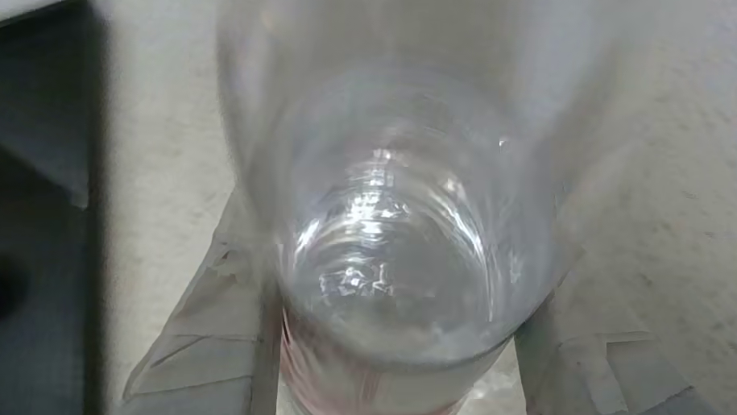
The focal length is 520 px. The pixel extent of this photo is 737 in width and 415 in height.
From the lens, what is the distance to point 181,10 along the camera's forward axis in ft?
0.896

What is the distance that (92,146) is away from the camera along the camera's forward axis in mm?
246

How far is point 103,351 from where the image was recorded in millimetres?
205

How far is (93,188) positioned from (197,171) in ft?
0.171

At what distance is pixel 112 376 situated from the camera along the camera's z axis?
20.3 cm

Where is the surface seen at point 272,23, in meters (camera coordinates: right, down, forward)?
(-0.049, -0.093, 0.263)

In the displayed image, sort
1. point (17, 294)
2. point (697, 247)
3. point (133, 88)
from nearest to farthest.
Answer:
1. point (697, 247)
2. point (17, 294)
3. point (133, 88)

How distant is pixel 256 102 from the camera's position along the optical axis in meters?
0.240

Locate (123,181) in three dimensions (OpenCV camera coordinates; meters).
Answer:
(-0.114, -0.012, 0.236)

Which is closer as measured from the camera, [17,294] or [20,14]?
[17,294]

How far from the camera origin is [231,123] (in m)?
0.239

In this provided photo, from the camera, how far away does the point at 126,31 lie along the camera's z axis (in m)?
0.274

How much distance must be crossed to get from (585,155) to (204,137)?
0.541 feet

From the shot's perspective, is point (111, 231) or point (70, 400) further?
point (111, 231)

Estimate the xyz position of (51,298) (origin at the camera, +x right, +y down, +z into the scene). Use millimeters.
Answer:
(-135, 39, 213)

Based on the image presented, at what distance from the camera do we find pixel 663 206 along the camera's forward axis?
0.196m

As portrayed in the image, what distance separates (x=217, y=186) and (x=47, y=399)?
10.9 centimetres

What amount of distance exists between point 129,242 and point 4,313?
0.060 m

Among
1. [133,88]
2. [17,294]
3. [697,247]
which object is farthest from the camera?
[133,88]

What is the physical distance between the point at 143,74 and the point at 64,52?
0.157 feet

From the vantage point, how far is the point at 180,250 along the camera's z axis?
218mm

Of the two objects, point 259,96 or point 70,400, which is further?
point 259,96

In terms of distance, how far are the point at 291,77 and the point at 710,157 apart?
6.96 inches
